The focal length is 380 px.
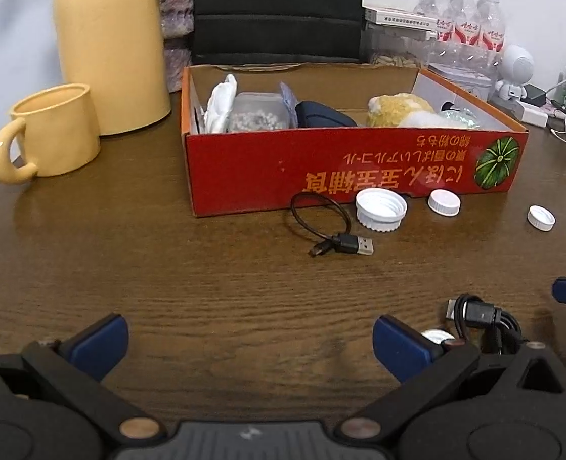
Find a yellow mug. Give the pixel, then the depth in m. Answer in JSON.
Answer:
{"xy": [54, 140], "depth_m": 0.323}

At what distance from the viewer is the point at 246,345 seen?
200mm

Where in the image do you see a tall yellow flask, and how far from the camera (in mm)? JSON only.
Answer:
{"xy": [110, 16], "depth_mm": 343}

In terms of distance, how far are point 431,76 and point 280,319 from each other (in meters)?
0.414

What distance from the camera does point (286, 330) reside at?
0.687 feet

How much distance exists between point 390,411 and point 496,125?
1.272ft

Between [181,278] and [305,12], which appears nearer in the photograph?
[181,278]

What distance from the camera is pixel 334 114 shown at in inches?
14.35

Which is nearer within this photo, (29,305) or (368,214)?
(29,305)

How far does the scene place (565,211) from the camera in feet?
1.094

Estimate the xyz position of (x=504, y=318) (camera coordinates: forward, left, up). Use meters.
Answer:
(0.200, -0.139, -0.054)

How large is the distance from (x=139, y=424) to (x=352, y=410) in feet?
0.450

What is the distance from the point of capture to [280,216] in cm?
29.7

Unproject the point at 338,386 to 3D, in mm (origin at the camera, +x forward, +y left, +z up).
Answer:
(180, -29, -80)

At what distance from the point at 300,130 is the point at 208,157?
68 mm

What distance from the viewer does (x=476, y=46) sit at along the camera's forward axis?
581mm

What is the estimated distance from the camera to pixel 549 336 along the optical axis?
203 mm

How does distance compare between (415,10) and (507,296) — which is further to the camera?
(415,10)

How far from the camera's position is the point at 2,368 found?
0.072 metres

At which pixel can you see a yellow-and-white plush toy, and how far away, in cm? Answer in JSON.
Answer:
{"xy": [400, 111], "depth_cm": 34.5}
